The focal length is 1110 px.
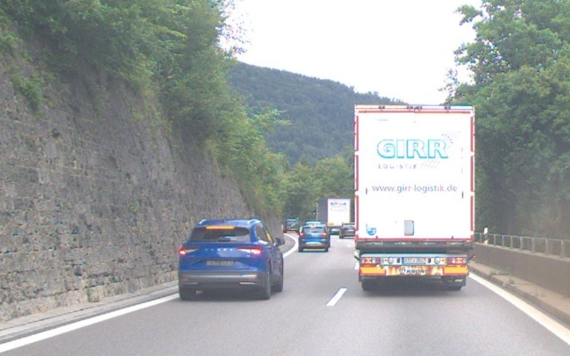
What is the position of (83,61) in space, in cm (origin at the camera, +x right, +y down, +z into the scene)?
(-442, -246, 2564)

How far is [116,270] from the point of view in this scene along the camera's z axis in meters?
23.8

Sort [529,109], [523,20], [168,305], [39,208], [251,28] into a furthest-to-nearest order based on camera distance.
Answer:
[523,20], [529,109], [251,28], [168,305], [39,208]

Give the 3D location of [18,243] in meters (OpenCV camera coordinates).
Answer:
(-4.21, 1.01, 18.45)

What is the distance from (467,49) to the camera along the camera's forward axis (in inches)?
2593

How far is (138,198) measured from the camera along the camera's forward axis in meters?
27.8

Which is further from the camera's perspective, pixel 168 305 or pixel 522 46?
pixel 522 46

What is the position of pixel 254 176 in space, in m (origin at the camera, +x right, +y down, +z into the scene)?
(-1.58, -0.08, 60.84)

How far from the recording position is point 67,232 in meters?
21.1

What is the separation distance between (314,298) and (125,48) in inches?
243

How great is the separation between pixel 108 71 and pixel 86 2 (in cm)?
542

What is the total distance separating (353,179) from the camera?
22.8 metres

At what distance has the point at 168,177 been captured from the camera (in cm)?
3237

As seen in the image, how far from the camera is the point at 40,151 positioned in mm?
20960

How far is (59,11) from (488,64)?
50855 millimetres

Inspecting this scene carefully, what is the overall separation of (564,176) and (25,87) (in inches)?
1434

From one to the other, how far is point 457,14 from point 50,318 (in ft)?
174

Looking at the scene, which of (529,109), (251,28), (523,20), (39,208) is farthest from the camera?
(523,20)

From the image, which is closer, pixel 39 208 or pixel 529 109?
pixel 39 208

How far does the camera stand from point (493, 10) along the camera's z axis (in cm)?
6374

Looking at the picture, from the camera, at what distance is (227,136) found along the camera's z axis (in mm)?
46179

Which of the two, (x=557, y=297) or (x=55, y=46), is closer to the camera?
(x=557, y=297)

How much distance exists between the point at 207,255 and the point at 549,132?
118ft
